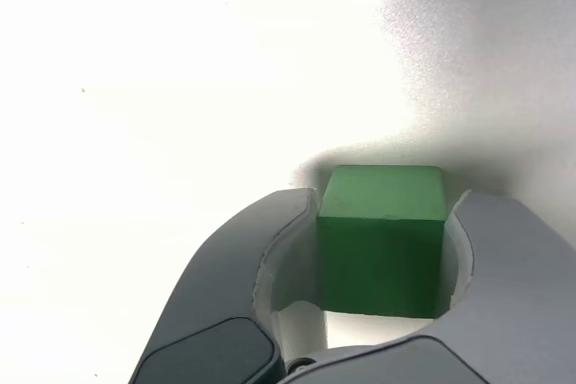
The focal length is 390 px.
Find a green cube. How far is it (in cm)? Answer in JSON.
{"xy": [383, 213], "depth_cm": 11.5}
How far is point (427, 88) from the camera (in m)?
0.13
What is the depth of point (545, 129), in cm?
12.8
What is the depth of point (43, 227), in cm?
20.2
